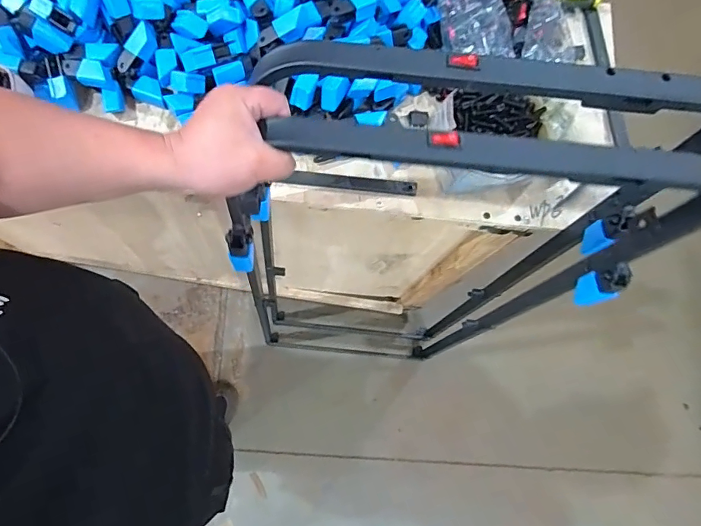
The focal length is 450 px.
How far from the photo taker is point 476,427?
1429 mm

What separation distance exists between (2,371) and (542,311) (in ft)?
5.284

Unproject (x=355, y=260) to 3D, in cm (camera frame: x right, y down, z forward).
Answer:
(0.4, -0.6, 109.0)

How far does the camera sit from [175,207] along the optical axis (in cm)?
80.3

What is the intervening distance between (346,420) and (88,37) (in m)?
1.173

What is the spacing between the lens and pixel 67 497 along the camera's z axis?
21.1 cm

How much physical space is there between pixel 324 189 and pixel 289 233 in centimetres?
20.6

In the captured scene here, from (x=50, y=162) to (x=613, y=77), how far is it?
49.9 centimetres

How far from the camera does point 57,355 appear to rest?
0.834 ft

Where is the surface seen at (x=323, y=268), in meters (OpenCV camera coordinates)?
(-0.076, 0.015, 1.159)

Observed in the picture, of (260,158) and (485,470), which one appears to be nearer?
(260,158)

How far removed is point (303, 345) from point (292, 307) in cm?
12.8

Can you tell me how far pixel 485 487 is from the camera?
4.772ft

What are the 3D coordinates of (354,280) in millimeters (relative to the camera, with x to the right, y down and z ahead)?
(3, 50, 1270)

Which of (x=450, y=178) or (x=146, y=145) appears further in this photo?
(x=450, y=178)

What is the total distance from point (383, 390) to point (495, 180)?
0.898 m

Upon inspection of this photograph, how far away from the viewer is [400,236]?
911 mm

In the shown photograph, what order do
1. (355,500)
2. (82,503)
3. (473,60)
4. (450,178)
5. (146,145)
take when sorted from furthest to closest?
(355,500) > (450,178) > (473,60) > (146,145) > (82,503)

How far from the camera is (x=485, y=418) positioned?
143.1 cm

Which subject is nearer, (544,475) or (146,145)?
(146,145)

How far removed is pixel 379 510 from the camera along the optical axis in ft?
4.618

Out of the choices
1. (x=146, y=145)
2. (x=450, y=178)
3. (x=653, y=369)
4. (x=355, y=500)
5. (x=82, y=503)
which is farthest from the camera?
(x=653, y=369)

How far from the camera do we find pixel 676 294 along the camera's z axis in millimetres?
1857
